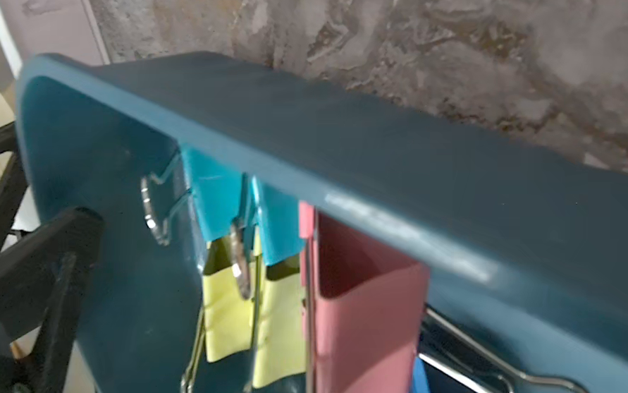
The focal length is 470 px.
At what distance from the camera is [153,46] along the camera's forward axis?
20.7 cm

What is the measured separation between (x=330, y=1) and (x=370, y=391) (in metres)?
0.099

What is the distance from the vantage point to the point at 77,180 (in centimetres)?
18.1

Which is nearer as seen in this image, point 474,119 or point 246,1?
point 474,119

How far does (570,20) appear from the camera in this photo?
0.321 ft

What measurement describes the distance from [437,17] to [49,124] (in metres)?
0.133

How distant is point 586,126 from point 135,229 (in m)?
0.173

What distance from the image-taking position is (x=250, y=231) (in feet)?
0.548

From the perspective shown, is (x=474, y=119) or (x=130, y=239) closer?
(x=474, y=119)

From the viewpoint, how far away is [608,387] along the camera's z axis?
0.405ft

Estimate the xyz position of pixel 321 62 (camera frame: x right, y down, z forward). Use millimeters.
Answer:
(2, -40, 147)

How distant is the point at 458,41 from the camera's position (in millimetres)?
116

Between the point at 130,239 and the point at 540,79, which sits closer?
the point at 540,79

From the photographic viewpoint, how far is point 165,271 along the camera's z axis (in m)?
0.223

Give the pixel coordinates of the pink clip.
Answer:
(366,322)

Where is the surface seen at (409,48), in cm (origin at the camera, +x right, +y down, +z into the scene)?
(2.6, -3.8, 12.5)

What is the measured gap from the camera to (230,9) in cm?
16.5
